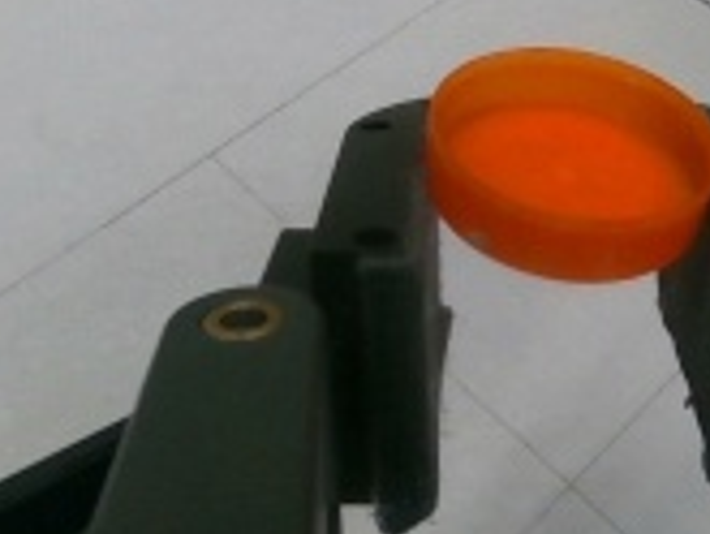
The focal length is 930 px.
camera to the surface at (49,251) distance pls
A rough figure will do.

17 centimeters

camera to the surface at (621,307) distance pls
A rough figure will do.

16 centimeters

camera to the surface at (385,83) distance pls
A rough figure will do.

19 centimeters

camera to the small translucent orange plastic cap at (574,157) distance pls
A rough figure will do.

10 centimeters

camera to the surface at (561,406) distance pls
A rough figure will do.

15 centimeters

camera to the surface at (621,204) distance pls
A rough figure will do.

10 centimeters

